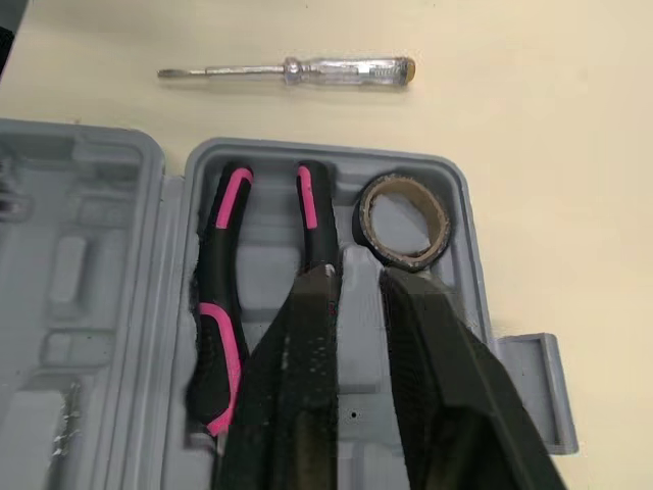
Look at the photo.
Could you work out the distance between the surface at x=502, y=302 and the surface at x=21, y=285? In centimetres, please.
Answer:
~19.6cm
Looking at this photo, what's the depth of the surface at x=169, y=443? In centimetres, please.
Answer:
~12.6cm
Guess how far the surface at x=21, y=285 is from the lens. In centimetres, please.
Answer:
~14.0cm
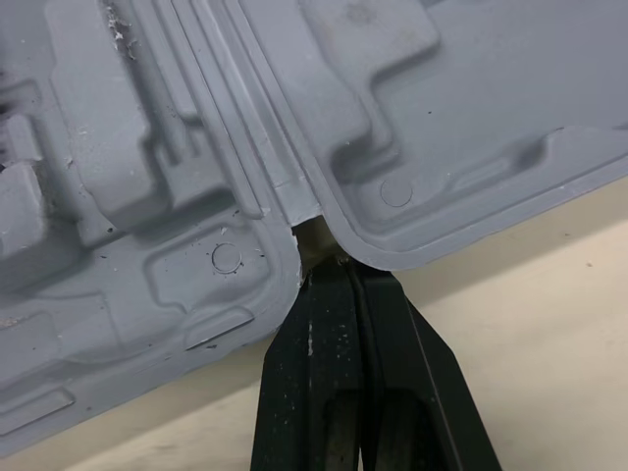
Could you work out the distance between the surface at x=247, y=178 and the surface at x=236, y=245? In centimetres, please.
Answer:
~1.9cm
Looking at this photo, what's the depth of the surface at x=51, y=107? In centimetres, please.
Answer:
~10.3cm
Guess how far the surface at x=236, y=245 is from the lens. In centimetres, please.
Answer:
~9.7cm
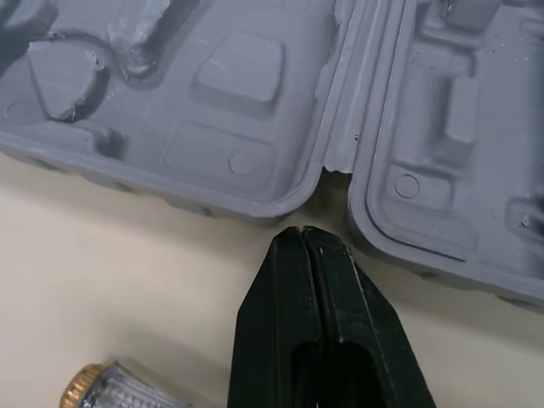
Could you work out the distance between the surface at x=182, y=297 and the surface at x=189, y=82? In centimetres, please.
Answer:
~6.6cm
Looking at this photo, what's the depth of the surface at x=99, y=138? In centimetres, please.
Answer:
~9.2cm
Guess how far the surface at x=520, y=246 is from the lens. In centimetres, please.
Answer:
~9.4cm
